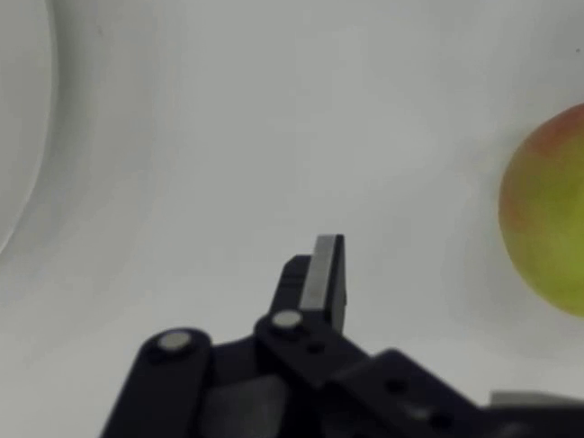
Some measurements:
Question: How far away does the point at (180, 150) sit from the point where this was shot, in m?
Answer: It's about 0.234 metres away.

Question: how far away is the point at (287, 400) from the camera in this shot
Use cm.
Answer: The camera is 11.3 centimetres from the point at (287, 400).

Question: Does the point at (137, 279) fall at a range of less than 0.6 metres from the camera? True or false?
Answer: true

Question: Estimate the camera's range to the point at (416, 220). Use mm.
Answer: Roughly 232 millimetres.

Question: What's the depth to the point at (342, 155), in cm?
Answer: Around 22.7 centimetres.

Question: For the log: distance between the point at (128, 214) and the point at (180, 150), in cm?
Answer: roughly 3.3 centimetres

